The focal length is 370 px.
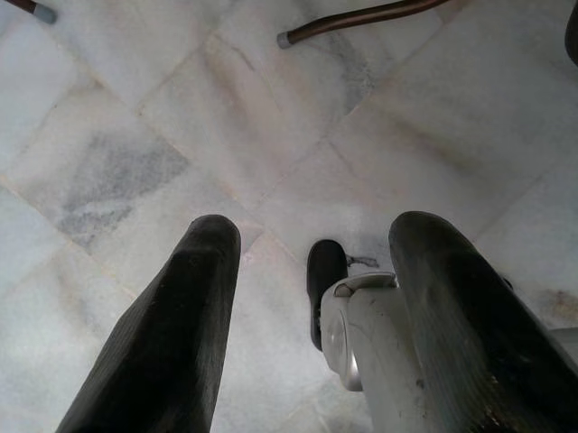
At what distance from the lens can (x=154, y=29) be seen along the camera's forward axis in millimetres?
658

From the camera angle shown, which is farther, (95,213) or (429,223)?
(95,213)

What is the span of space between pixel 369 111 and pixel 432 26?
0.626ft

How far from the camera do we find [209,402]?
0.224 ft

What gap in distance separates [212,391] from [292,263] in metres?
0.584

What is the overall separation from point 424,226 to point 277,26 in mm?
665

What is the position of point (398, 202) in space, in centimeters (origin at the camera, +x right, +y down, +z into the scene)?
(19.0, -2.5, 65.2)

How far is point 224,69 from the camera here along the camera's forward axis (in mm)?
657

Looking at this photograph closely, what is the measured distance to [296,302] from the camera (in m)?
0.650

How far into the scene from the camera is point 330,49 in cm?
65.7

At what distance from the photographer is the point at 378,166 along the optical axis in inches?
25.72

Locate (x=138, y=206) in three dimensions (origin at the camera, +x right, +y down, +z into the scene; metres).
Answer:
(-0.269, -0.019, 0.654)

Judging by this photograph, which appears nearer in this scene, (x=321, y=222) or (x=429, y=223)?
(x=429, y=223)

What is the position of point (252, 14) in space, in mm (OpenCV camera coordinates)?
(-69, -362, 660)

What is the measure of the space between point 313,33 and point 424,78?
0.214 m

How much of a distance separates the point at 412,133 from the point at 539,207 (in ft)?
0.857

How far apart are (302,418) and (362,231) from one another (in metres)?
0.345

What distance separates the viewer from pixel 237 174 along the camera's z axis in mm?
653

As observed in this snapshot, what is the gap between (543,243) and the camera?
650 mm

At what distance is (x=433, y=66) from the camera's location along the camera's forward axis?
2.153 feet
